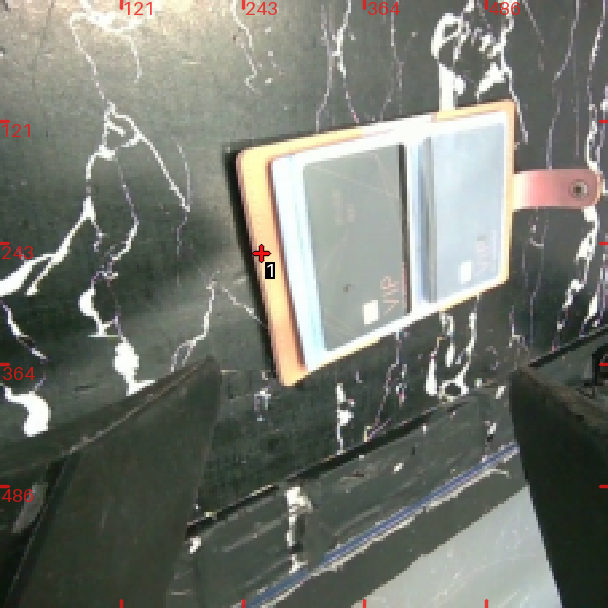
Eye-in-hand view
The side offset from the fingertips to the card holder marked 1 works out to 4 cm left.
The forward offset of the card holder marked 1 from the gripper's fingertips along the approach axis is 6 cm.
